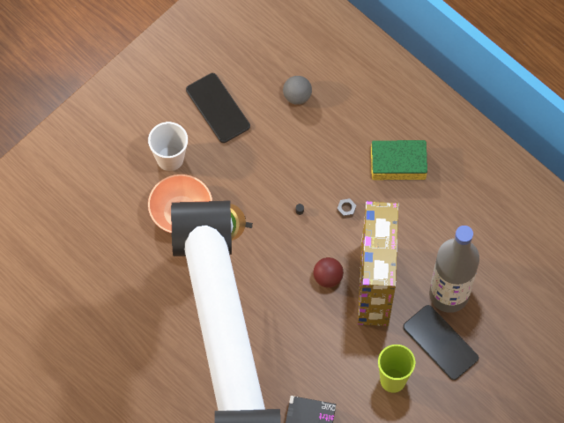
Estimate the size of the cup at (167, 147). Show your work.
Physical size ≈ 9.3 cm
Edge pixels: (167, 122), (167, 170)
Size in the image = 170 − 122 = 48 px
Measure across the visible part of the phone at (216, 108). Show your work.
Physical size ≈ 6.9 cm
Edge pixels: (203, 117), (232, 98)
Size in the image = √((232 − 203)² + (117 − 98)²) = 35 px
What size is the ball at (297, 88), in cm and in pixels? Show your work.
Physical size ≈ 5.5 cm
Edge pixels: (297, 76), (297, 104)
Size in the image = 104 − 76 = 28 px
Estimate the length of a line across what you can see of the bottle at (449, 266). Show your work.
Physical size ≈ 7.2 cm
Edge pixels: (436, 263), (475, 273)
Size in the image = √((475 − 436)² + (273 − 263)²) = 40 px
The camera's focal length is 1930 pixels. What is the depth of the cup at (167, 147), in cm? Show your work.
Depth = focal length × physical size ÷ size in the image = 1930 × 9.3 ÷ 48 = 373.9 cm
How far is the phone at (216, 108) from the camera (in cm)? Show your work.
Depth = focal length × physical size ÷ size in the image = 1930 × 6.9 ÷ 35 = 380.5 cm
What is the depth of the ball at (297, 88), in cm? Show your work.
Depth = focal length × physical size ÷ size in the image = 1930 × 5.5 ÷ 28 = 379.1 cm
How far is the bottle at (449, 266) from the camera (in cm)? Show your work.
Depth = focal length × physical size ÷ size in the image = 1930 × 7.2 ÷ 40 = 347.4 cm
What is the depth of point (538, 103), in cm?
370.2
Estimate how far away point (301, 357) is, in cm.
357.3
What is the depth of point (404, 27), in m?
3.912
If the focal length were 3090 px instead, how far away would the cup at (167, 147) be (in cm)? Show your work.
Depth = focal length × physical size ÷ size in the image = 3090 × 9.3 ÷ 48 = 598.7 cm
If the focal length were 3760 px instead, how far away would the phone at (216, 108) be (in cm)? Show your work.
Depth = focal length × physical size ÷ size in the image = 3760 × 6.9 ÷ 35 = 741.3 cm
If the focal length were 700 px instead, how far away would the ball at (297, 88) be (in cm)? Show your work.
Depth = focal length × physical size ÷ size in the image = 700 × 5.5 ÷ 28 = 137.5 cm
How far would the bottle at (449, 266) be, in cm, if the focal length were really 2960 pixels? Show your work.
Depth = focal length × physical size ÷ size in the image = 2960 × 7.2 ÷ 40 = 532.8 cm
